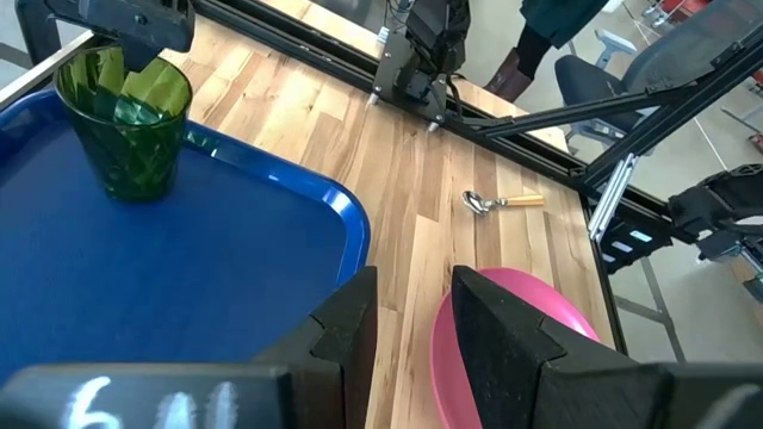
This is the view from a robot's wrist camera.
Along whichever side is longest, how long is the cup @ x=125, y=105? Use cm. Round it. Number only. 13
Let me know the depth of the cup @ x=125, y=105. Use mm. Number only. 337
